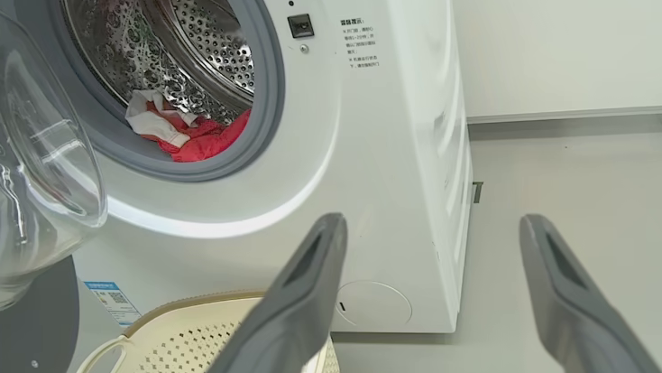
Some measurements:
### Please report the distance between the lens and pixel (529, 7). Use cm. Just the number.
89

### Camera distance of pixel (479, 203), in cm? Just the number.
92

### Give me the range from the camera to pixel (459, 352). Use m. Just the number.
0.62

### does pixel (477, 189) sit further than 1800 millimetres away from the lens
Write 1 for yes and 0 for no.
0

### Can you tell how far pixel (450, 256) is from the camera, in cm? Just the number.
59

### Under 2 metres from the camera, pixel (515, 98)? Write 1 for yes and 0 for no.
1

